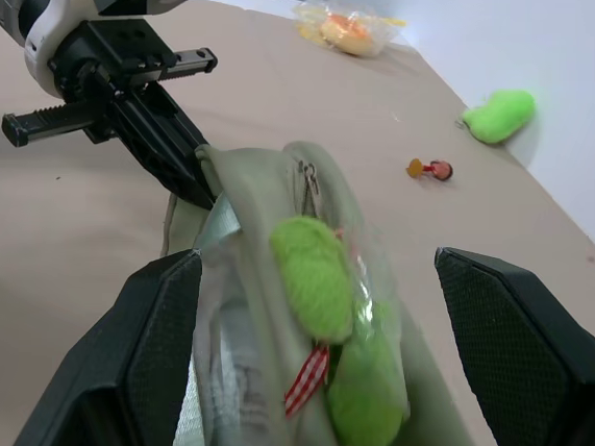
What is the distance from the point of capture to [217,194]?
0.197 metres

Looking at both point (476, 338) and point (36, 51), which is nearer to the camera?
point (476, 338)

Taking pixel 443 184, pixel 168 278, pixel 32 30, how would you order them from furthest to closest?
pixel 443 184 > pixel 32 30 > pixel 168 278

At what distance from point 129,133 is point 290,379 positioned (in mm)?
148

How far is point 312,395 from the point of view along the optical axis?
0.359ft

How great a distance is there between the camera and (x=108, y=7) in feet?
0.579

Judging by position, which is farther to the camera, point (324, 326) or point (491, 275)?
point (324, 326)

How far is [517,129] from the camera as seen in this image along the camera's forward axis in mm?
689

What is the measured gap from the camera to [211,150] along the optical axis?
0.188 m

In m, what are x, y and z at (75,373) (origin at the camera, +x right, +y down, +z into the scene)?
(-0.033, 0.022, 0.060)

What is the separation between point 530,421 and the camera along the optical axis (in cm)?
7.0

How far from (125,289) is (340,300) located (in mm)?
59

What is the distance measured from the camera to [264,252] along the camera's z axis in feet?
0.443

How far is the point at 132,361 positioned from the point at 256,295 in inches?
2.92

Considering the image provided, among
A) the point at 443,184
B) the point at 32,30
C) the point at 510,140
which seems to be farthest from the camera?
the point at 510,140

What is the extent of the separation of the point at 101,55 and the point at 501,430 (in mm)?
207

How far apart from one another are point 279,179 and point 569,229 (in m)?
0.572

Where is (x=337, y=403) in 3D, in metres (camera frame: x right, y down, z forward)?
(0.010, 0.047, 0.109)

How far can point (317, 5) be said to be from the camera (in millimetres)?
763

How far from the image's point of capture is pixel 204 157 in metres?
0.196

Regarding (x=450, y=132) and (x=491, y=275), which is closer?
(x=491, y=275)

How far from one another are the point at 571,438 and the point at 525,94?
28.27 inches

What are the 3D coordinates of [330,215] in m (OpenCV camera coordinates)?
(0.012, -0.003, 0.149)
